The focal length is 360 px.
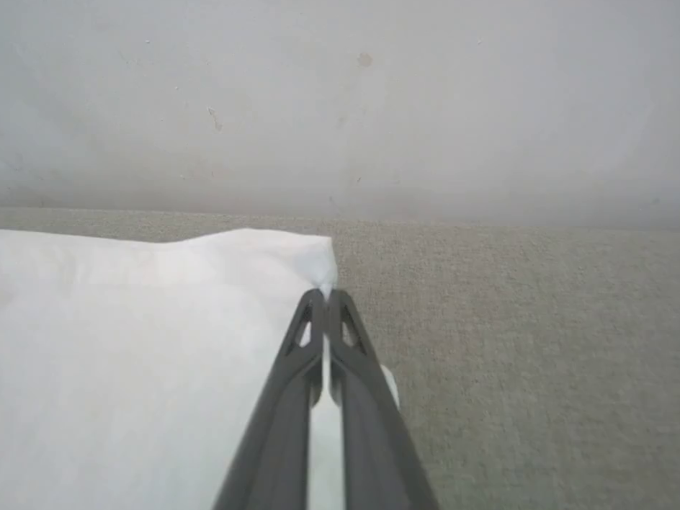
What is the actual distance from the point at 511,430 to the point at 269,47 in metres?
0.263

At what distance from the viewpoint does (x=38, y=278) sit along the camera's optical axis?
0.201 meters

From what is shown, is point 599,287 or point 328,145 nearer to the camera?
point 599,287

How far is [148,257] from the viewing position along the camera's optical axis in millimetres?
208

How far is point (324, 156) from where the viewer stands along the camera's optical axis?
31.8 cm

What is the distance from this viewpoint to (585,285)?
7.99 inches

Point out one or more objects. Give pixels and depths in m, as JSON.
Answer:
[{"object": "white cloth", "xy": [83, 341], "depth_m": 0.178}]

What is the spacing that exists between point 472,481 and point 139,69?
327mm

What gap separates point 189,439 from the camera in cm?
14.6

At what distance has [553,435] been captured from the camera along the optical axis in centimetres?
15.0

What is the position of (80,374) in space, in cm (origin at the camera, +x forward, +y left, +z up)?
(16.6, 12.7, -5.9)

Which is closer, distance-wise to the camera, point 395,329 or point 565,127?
point 395,329

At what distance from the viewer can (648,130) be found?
0.275m

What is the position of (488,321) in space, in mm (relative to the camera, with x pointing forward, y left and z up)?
(186, -76, -34)

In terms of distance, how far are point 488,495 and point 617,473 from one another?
0.178 ft

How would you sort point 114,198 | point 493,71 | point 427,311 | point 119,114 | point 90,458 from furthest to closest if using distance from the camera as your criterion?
1. point 114,198
2. point 119,114
3. point 493,71
4. point 427,311
5. point 90,458

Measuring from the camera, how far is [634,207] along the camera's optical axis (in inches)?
13.51

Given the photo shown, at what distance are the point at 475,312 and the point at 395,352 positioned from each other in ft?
0.165
